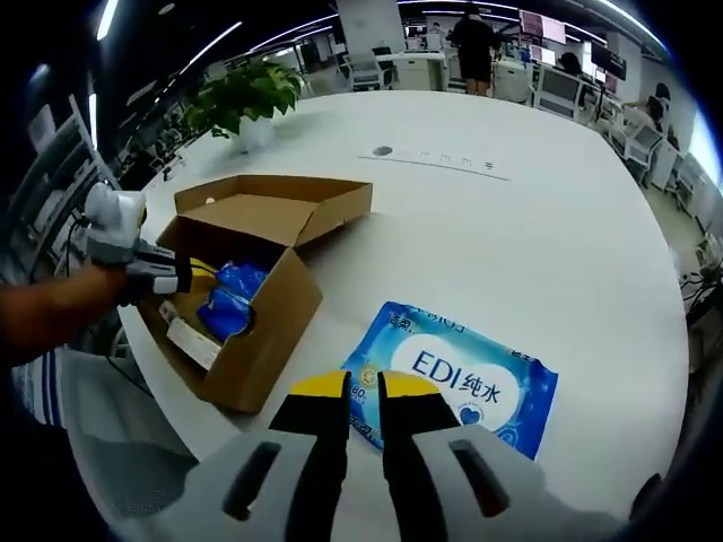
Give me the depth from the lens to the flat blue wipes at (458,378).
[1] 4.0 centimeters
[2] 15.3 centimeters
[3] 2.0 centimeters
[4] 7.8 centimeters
[2] 15.3 centimeters
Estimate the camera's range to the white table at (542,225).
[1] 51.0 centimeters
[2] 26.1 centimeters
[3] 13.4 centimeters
[2] 26.1 centimeters
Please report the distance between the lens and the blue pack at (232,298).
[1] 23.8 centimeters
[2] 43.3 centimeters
[1] 23.8 centimeters
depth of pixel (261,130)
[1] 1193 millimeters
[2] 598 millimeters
[2] 598 millimeters
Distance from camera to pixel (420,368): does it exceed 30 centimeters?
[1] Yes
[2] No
[2] No
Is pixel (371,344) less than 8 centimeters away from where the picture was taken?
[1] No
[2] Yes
[1] No
